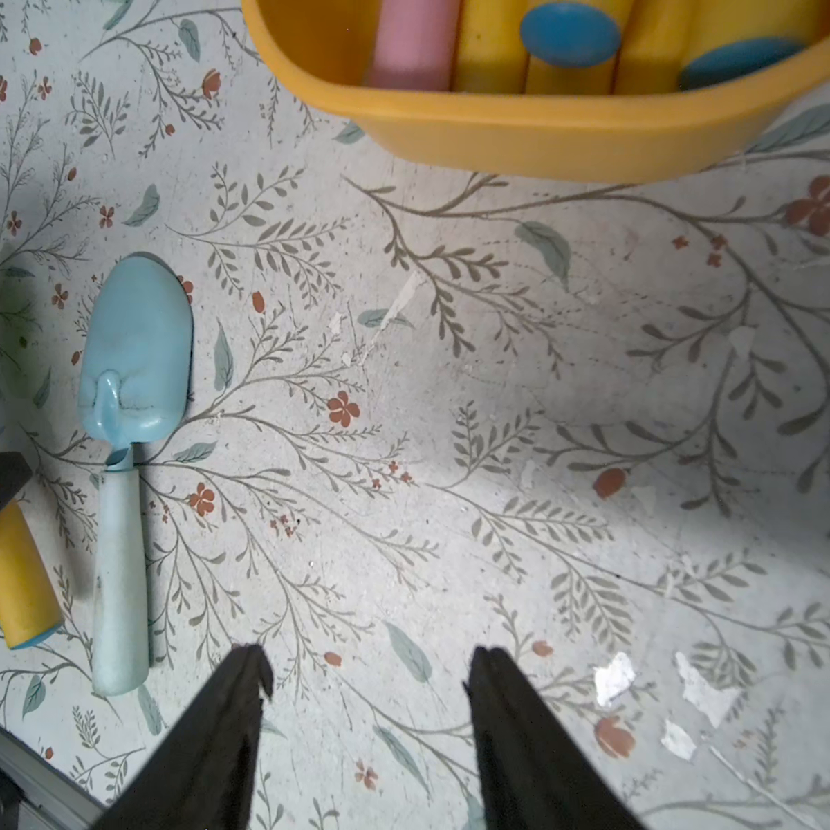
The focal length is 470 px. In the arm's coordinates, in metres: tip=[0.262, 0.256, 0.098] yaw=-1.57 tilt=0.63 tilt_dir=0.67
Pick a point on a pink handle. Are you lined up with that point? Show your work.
Pink handle: pixel (430, 32)
Going straight down, the gripper lands at: (471, 553)
Gap right in the image: about -0.003 m
Gap up in the image: about 0.158 m
Image right, in the arm's axes = (cos(yaw), sin(yaw)) = (cos(-1.57), sin(-1.57)) = (0.001, -1.000)
Image up, in the arm's axes = (-sin(yaw), cos(yaw)) = (1.000, 0.001)
Move = gap right * image right + gap up * image up = -0.003 * (0.001, -1.000) + 0.158 * (1.000, 0.001) = (0.158, 0.003) m
New position = tip + move = (0.262, 0.256) + (0.158, 0.003) = (0.420, 0.259) m
Distance to move = sqrt(0.158^2 + 0.003^2) = 0.158 m
Lined up (within 0.02 m)? 0.158 >= 0.02, so no
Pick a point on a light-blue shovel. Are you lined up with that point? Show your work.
Light-blue shovel: pixel (140, 333)
Going straight down, the gripper lands at: (471, 553)
Gap right in the image: about -0.158 m
Gap up in the image: about 0.086 m
Image right, in the arm's axes = (cos(yaw), sin(yaw)) = (cos(-1.57), sin(-1.57)) = (0.001, -1.000)
Image up, in the arm's axes = (-sin(yaw), cos(yaw)) = (1.000, 0.001)
Move = gap right * image right + gap up * image up = -0.158 * (0.001, -1.000) + 0.086 * (1.000, 0.001) = (0.086, 0.158) m
New position = tip + move = (0.262, 0.256) + (0.086, 0.158) = (0.348, 0.414) m
Distance to move = sqrt(0.086^2 + 0.158^2) = 0.180 m
Lined up (within 0.02 m)? 0.180 >= 0.02, so no
